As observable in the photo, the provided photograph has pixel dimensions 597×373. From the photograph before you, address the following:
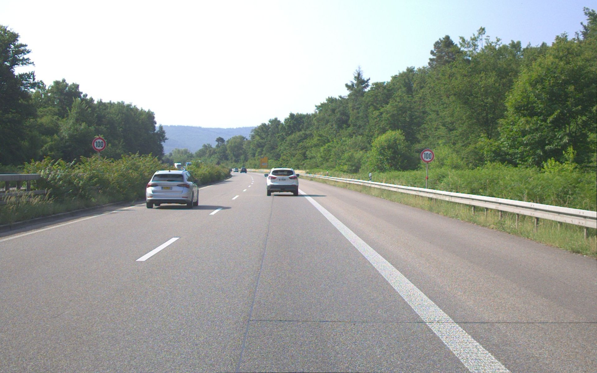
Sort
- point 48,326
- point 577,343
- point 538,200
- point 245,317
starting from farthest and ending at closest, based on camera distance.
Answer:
point 538,200, point 245,317, point 48,326, point 577,343

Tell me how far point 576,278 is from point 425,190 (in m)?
31.0

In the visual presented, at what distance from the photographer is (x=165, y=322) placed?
10530 mm

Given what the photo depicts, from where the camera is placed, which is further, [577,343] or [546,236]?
[546,236]

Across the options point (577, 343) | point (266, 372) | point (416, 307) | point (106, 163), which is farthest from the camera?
point (106, 163)

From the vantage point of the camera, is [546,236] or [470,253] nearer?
[470,253]

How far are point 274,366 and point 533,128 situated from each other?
47965 millimetres

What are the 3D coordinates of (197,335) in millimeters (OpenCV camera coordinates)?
(-900, 1389, 9730)

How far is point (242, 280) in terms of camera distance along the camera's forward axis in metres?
14.6

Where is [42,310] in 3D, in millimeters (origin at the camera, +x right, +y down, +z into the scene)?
(-2721, 1360, 11388)

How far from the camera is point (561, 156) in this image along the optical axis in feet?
179

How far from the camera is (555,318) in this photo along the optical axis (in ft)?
36.5

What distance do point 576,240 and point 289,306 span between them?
1032cm

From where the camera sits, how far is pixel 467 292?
13375 millimetres

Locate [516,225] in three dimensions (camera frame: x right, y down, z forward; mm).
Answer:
(5535, 1066, 26784)

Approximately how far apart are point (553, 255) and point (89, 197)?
21.8m

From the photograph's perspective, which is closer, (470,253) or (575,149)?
(470,253)

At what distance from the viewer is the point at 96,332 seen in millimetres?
9989

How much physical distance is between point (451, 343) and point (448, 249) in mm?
11184

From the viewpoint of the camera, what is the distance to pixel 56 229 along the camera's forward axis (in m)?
26.3

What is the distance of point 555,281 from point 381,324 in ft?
16.3

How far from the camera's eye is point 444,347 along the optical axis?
9.25m

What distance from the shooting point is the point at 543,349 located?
9.22 metres
